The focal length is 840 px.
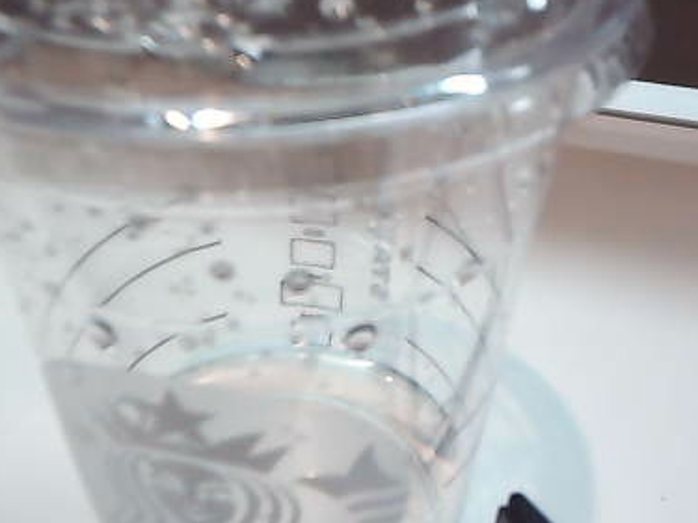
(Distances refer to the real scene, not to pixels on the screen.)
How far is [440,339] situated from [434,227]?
0.057 m

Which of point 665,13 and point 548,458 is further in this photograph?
point 665,13

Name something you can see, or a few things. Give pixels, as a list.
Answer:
- cup (259, 255)

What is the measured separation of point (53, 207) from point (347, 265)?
0.115 metres

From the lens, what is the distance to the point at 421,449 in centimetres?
22.4

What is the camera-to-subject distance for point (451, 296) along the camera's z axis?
0.273 m

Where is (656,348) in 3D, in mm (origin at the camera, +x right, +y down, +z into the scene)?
(87, 25, 256)

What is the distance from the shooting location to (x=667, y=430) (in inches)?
9.13

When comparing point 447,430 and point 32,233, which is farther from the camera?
point 32,233

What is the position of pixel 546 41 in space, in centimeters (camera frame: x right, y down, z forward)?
(7.8, -8.7, 34.0)

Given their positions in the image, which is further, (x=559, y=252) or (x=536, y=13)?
(x=536, y=13)

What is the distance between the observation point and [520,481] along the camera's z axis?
0.218 meters

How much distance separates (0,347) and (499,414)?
14.6cm

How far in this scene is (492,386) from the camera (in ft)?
0.797

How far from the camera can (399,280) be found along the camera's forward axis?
0.279 meters

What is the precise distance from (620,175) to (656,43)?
0.052 m

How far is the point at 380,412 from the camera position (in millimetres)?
235

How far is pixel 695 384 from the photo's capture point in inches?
9.67
